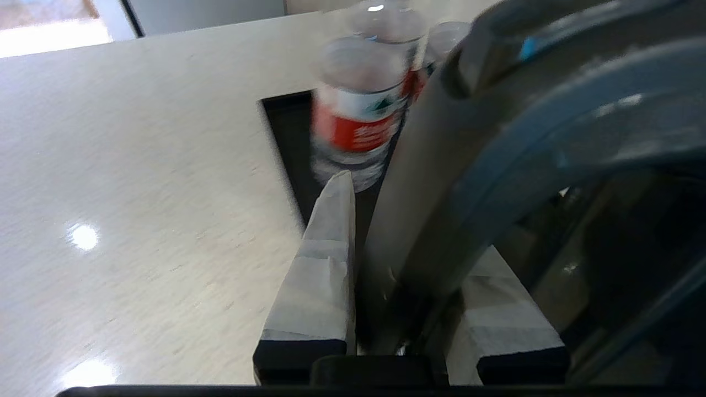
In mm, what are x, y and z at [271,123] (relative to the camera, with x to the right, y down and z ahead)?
(-89, -86, 388)

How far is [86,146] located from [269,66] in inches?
8.71

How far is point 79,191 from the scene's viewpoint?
33.3 centimetres

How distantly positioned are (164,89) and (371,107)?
295mm

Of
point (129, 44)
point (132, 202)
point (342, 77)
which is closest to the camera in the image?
point (342, 77)

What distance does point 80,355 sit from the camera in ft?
0.835

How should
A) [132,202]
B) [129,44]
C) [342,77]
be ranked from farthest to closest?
[129,44], [132,202], [342,77]

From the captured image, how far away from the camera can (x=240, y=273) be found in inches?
11.74

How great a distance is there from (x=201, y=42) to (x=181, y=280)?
0.336 meters

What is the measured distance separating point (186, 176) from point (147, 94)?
0.138 meters

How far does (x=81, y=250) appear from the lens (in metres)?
0.301

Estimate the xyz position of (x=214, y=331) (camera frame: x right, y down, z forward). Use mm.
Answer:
(-104, 96, 268)

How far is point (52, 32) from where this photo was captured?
60.99 inches

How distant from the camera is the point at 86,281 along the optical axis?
287 millimetres

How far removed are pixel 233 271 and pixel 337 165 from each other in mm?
125

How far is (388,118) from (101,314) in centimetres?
26.5

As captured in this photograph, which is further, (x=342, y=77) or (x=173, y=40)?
(x=173, y=40)

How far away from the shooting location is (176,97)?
16.18 inches

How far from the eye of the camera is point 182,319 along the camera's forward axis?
0.272 meters

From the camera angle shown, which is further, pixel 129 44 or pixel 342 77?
pixel 129 44

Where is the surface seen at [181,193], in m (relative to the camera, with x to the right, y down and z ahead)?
(-0.163, -0.010, 0.339)

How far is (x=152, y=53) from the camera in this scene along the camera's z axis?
0.452 meters

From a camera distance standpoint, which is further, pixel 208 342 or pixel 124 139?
pixel 124 139
